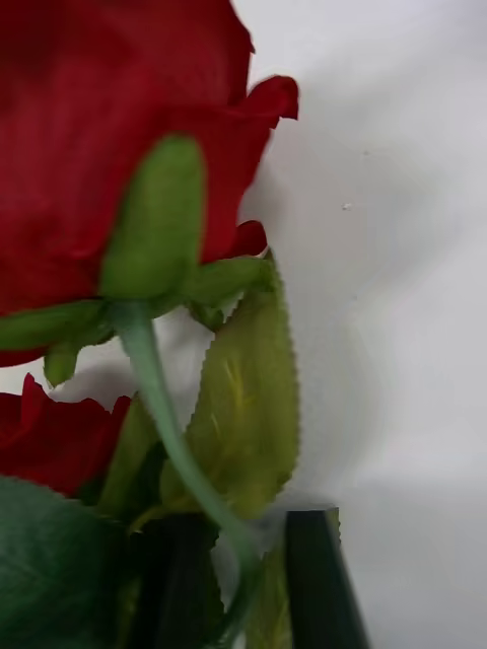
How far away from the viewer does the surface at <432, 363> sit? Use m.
Estimated at 0.109 m.

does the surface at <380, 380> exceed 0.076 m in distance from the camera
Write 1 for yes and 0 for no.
1

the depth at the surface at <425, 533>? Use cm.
11.4 cm.

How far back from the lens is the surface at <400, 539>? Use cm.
11.6 cm.

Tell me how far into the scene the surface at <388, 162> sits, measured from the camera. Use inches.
Roughly 4.3 in.

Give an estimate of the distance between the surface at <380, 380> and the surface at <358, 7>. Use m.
My estimate is 0.103 m.

